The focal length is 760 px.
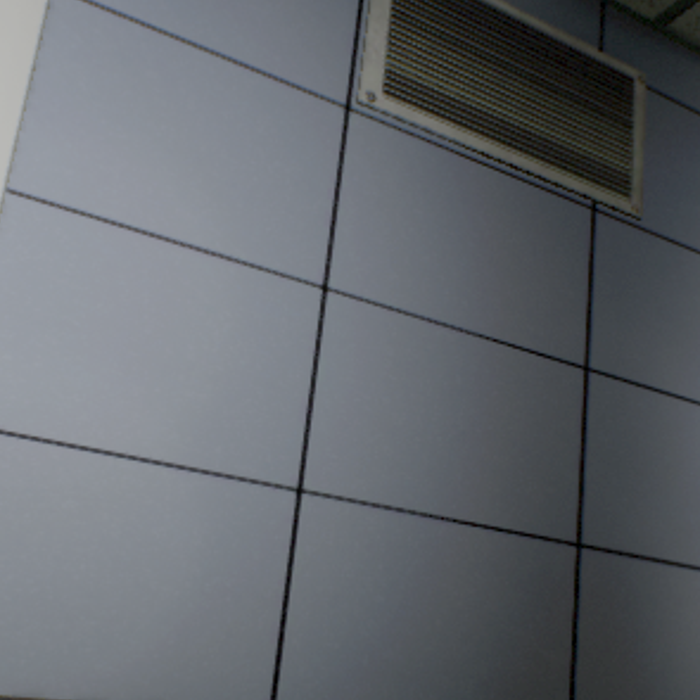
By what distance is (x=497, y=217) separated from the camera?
2.15 m

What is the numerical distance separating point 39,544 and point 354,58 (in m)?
1.42

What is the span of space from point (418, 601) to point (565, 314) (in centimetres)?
92

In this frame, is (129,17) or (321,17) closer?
(129,17)

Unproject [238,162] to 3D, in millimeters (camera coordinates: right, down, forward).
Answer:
(-266, -423, 1801)

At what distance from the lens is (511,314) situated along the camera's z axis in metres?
2.09

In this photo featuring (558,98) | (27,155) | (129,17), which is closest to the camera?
(27,155)

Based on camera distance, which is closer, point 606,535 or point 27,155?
point 27,155

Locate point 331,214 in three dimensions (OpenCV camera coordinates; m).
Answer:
(-0.05, -0.32, 1.89)

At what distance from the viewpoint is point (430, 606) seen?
176 cm

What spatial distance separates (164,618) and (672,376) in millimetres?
1644

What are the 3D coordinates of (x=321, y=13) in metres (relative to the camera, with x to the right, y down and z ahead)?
(-0.08, -0.84, 2.03)

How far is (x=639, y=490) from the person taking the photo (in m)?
2.16

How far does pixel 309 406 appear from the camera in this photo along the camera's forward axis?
1733 millimetres

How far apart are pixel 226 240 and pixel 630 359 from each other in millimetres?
1232

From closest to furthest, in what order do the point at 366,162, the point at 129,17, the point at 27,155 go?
1. the point at 27,155
2. the point at 129,17
3. the point at 366,162

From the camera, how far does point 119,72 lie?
1.71 metres

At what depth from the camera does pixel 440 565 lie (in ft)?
5.89

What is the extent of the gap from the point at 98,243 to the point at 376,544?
2.97 feet

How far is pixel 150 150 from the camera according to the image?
1.70 m

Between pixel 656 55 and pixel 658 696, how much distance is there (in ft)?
6.42

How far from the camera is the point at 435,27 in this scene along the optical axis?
2190mm

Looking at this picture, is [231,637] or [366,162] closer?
[231,637]
